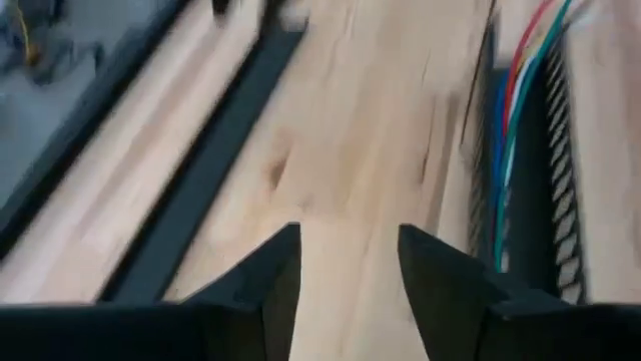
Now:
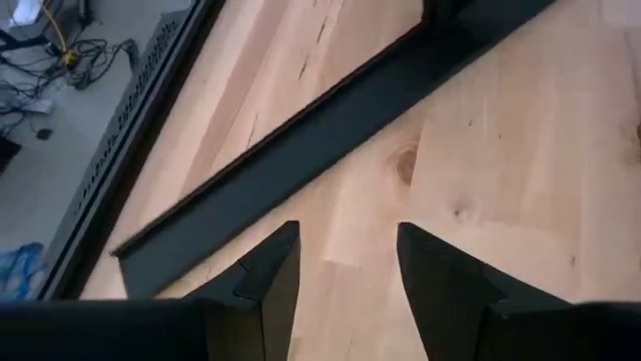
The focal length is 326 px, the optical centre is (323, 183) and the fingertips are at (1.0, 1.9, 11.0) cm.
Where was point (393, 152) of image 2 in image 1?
[267, 164]
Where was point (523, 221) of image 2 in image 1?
[347, 214]
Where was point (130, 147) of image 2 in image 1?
[75, 140]
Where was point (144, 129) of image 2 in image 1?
[90, 126]
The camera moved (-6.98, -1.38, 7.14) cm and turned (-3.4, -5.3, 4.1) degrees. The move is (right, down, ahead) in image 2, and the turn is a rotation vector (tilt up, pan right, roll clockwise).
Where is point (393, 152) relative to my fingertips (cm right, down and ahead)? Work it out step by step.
In image 1: (267, 164)
Lens distortion: small
With the camera's turn undone = (267, 164) rotated by (3.4, 5.3, -4.1) degrees = (296, 148)
Parallax in x = 296 − 393 = -97 px
Pixels from centre = 296 − 323 = -27 px
Depth = (focal length × move right − pixels from centre × move ahead) / parallax = (326 × (-6.98) − (-27) × 7.14) / (-97) = (-2275.48 − (-192.78)) / (-97) = -2082.7 / (-97) = 21.5 cm
Right of the camera = (x − centre x) × depth / focal length = (393 − 323) × 21.5 / 326 = 4.6 cm
Down from the camera = (y − centre y) × depth / focal length = (152 − 183) × 21.5 / 326 = -2.0 cm
From the fingertips = (right, down, depth) − fingertips = (4.6, -2.0, 21.5) − (1.0, 1.9, 11.0) = (3.6, -3.9, 10.5) cm
Between the fingers? no
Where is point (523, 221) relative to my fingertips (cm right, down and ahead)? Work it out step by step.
In image 1: (347, 214)
Lens distortion: small
With the camera's turn undone = (347, 214) rotated by (3.4, 5.3, -4.1) degrees = (379, 192)
Parallax in x = 379 − 523 = -144 px
Pixels from centre = 379 − 323 = 56 px
Depth = (focal length × move right − pixels from centre × move ahead) / parallax = (326 × (-6.98) − 56 × 7.14) / (-144) = (-2275.48 − 399.84) / (-144) = -2675.32 / (-144) = 18.6 cm
Right of the camera ≈ 11.6 cm
Down from the camera ≈ 2.2 cm
From the fingertips = (right, down, depth) − fingertips = (11.6, 2.2, 18.6) − (1.0, 1.9, 11.0) = (10.6, 0.3, 7.6) cm
Between the fingers? no
